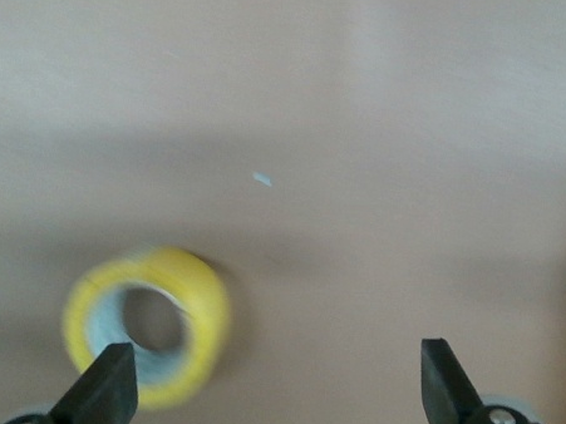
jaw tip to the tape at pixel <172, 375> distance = 0.231 metres
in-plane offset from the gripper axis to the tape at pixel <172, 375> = left: 0.091 metres, then down: 0.112 metres
